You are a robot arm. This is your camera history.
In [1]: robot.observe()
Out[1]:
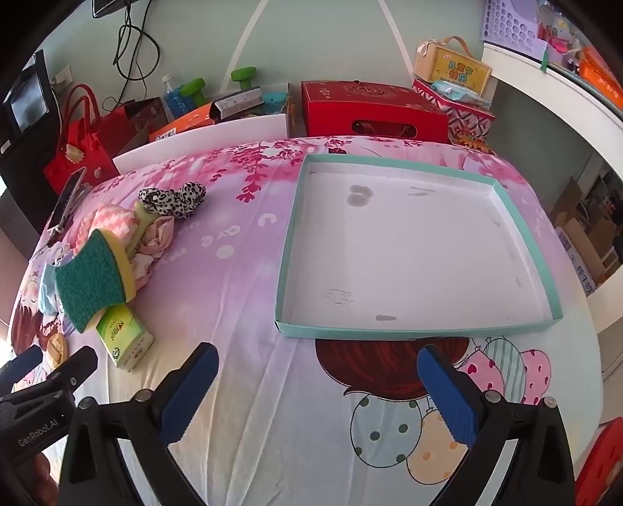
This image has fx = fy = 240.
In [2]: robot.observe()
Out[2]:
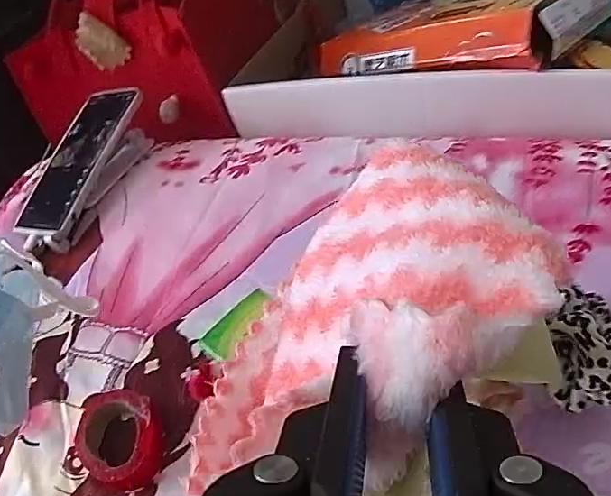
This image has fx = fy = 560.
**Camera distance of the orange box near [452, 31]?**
The depth is 39.6 centimetres.

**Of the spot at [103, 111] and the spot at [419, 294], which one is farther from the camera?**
The spot at [103, 111] is further.

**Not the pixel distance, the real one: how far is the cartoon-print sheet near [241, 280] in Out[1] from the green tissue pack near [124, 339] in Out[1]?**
I'd say 12.8 centimetres.

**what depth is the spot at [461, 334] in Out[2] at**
The spot at [461, 334] in Out[2] sits about 10.6 centimetres away.

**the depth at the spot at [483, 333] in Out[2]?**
10.6 centimetres or so.

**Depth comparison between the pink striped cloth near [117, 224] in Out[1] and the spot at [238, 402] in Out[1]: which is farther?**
The pink striped cloth near [117, 224] in Out[1] sits farther back.

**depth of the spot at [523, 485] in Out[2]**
Roughly 7.1 centimetres.

